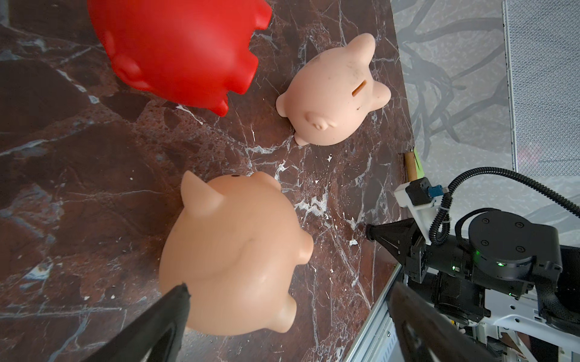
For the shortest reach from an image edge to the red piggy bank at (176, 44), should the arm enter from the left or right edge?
Left.
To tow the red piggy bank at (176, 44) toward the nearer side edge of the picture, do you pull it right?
No.
